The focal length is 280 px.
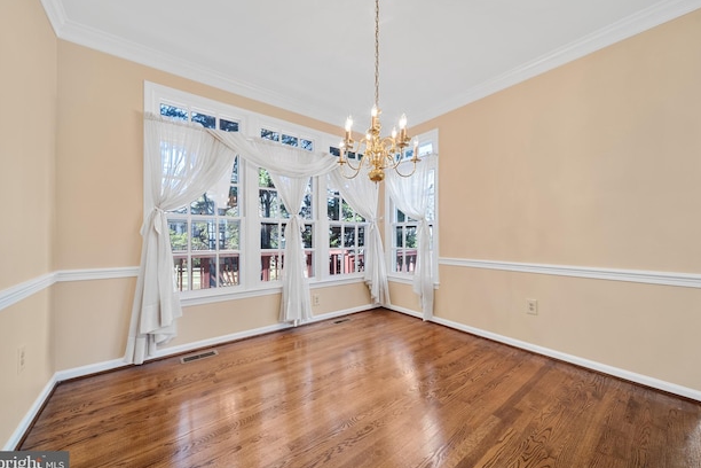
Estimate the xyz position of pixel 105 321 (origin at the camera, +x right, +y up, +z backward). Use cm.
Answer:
(-211, -76, -246)

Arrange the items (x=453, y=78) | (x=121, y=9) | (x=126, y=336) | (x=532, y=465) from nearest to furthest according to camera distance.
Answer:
1. (x=532, y=465)
2. (x=121, y=9)
3. (x=126, y=336)
4. (x=453, y=78)

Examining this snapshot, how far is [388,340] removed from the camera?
3.12 meters

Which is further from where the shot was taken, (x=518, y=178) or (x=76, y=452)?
(x=518, y=178)

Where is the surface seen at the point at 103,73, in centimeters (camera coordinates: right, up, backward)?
(-213, 138, -244)

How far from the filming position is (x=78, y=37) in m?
2.33

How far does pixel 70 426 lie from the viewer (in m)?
1.77

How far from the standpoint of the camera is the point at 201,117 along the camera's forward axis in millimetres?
2964

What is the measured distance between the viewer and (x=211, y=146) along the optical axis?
2.89 metres

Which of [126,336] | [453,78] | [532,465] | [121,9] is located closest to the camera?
[532,465]

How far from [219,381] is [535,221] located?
324 cm

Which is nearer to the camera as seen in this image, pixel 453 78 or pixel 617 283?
pixel 617 283

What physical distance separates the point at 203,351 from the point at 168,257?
1.02m

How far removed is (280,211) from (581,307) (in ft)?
10.7

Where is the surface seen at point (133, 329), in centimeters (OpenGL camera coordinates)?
(-192, -84, -251)

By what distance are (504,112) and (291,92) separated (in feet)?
7.96

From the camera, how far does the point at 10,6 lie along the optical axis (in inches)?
61.6

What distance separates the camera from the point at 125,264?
2532 mm

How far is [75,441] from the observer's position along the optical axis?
5.41 ft

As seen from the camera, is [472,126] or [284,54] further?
[472,126]

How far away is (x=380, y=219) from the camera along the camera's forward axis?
439 cm

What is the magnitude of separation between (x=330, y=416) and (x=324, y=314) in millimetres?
2010

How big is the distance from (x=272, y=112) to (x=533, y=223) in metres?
3.16
